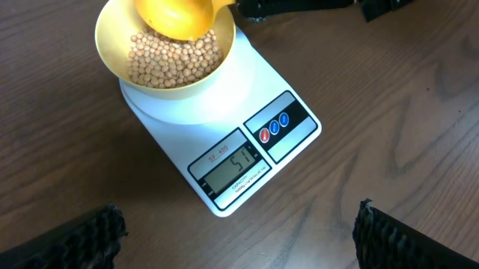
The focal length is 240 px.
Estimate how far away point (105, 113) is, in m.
0.266
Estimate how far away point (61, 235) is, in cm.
6.6
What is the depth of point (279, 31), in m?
0.328
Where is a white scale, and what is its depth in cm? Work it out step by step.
Location: (230, 133)
Edges: (167, 154), (272, 68)
Apparent size = sqrt((272 - 167)**2 + (154 - 68)**2) = 136 px
True size ~ 15.1 cm
Distance = focal length * true size / apparent size = 240 * 15.1 / 136 = 26.6 cm
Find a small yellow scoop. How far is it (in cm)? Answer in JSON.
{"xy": [180, 19], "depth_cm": 21.1}
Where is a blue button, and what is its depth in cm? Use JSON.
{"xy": [273, 124], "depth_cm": 26.3}
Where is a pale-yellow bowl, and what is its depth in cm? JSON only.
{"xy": [120, 22], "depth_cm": 21.9}
